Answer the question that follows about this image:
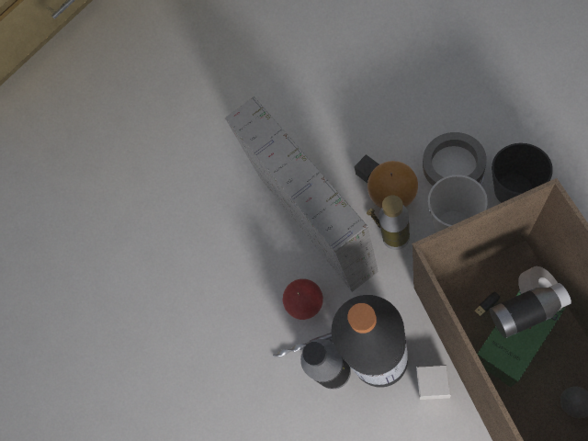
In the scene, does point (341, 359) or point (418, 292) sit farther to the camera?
point (418, 292)

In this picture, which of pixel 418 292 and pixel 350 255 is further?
pixel 418 292

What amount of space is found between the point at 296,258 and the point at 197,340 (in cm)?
21.8

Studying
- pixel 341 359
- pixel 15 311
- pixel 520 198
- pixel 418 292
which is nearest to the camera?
pixel 520 198

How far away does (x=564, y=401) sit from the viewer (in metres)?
0.802

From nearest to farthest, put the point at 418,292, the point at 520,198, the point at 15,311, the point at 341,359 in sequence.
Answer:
the point at 520,198 → the point at 341,359 → the point at 418,292 → the point at 15,311

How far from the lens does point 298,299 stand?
0.905 m

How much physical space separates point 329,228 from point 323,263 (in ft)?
0.721

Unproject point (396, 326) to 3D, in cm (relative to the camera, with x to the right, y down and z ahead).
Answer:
(12.0, 12.4, 67.3)

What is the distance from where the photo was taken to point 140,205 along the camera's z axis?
3.601 feet

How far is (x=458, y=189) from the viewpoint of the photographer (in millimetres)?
904

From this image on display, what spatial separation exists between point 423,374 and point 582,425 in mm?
231

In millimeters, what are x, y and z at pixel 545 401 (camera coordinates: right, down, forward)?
(364, 263, 835)

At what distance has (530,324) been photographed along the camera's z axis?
0.730 metres

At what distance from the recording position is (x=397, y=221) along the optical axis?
0.863 m

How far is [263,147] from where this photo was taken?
32.99 inches

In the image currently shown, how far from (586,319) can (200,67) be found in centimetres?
84.6

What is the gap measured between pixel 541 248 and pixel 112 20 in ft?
3.317

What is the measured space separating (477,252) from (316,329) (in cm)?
28.3

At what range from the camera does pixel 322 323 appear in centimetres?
94.4

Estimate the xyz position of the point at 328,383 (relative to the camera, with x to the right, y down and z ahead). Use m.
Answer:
(0.049, 0.234, 0.826)

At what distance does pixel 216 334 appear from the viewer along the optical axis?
974 millimetres
